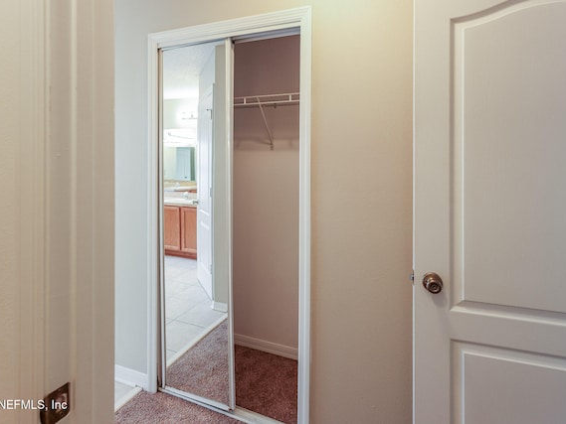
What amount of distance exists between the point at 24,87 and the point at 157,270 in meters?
1.52

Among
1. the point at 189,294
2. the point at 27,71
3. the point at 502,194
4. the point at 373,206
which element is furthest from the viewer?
the point at 189,294

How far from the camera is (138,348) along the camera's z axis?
1.88 metres

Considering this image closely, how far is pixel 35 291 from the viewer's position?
17.1 inches

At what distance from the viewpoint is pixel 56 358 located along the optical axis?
1.45 feet

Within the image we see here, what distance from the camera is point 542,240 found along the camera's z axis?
101 centimetres

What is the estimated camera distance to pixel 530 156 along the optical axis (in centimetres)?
102

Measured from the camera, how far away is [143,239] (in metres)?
1.84

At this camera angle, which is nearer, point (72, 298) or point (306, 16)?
point (72, 298)

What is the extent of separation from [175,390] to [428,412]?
1423 millimetres

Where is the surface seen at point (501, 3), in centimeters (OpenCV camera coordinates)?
(74, -71, 103)

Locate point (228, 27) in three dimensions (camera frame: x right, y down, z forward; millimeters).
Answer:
(-287, -969, 1557)

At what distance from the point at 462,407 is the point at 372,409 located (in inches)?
16.6

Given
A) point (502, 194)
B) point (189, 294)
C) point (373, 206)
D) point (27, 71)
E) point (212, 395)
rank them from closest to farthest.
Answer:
point (27, 71)
point (502, 194)
point (373, 206)
point (212, 395)
point (189, 294)

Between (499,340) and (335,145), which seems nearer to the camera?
(499,340)

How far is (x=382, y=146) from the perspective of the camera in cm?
135

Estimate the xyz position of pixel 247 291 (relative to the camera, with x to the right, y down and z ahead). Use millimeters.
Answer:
(-283, 624, 2341)

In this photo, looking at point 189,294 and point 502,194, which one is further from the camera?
point 189,294

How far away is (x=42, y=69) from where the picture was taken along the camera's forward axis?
42cm

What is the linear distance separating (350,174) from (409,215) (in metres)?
0.32

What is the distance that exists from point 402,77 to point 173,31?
4.23 feet

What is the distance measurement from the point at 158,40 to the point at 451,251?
1.88m

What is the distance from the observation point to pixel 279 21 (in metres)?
1.46
